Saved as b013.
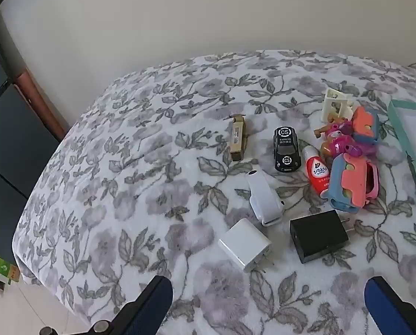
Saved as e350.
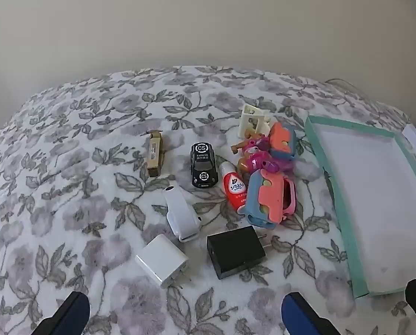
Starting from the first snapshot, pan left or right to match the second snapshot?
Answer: right
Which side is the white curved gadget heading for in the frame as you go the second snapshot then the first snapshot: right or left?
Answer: right
